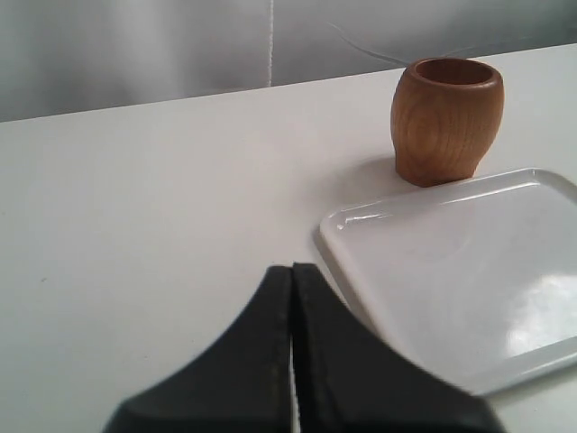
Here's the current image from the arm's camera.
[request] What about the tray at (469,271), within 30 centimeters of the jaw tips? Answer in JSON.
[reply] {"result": true}
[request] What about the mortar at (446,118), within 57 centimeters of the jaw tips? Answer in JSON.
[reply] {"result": true}
